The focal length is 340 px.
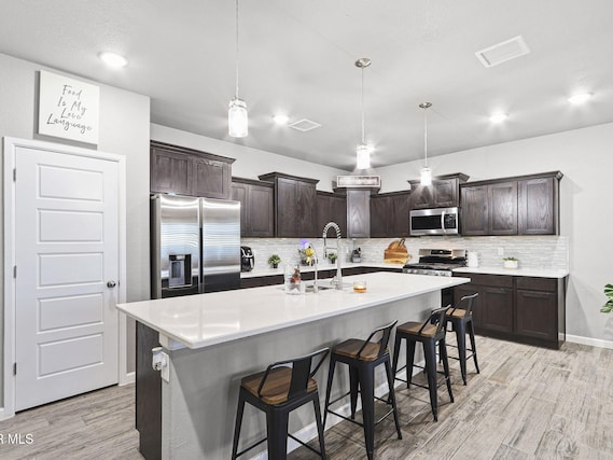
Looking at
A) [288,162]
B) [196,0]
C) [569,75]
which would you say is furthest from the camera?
[288,162]

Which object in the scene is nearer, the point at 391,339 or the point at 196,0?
the point at 196,0

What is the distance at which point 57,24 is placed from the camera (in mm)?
2353

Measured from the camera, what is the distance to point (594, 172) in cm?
449

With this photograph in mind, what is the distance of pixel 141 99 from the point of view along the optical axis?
3437mm

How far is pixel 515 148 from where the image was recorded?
5136mm

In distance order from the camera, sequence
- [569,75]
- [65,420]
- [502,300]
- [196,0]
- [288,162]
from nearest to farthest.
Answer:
[196,0], [65,420], [569,75], [502,300], [288,162]

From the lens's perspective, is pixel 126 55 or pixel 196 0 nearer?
pixel 196 0

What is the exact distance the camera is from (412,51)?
2726mm

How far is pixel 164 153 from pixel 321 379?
2.94 meters

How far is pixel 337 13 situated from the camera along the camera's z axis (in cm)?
226

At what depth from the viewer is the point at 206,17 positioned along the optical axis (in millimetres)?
2303

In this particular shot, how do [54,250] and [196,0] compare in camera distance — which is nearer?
[196,0]

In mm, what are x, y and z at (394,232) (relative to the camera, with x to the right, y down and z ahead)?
(1595, 39, 6248)

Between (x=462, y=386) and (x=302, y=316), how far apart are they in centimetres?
223

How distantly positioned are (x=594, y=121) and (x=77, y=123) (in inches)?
226

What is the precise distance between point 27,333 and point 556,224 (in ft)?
19.3

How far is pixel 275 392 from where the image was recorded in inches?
69.3

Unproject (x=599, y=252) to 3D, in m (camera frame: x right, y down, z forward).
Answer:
(3.74, 0.29, 4.44)

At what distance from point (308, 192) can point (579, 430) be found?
14.5 ft

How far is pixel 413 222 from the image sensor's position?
5907 mm

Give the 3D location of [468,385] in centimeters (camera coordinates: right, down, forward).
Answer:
(152, 146, 326)

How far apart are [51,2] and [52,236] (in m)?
1.76
